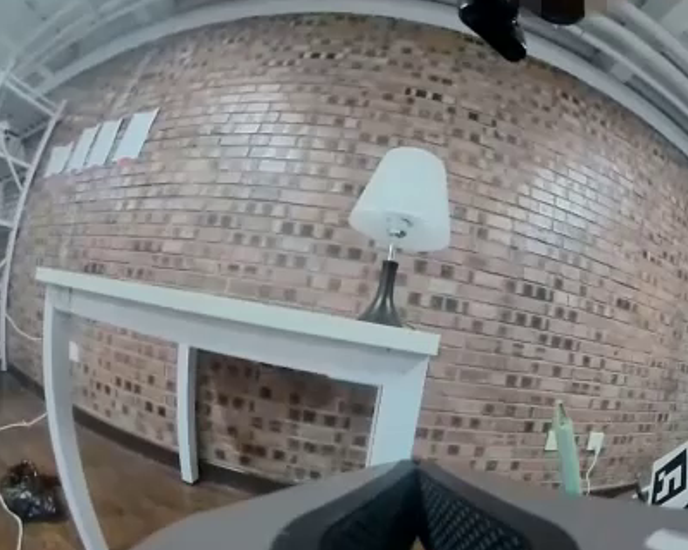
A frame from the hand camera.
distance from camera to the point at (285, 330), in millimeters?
329 millimeters
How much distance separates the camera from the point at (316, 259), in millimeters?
973 millimeters
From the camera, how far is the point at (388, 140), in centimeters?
102.9 centimeters
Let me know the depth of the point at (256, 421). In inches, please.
35.2 inches
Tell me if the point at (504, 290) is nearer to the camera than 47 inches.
yep
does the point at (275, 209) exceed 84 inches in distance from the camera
nope
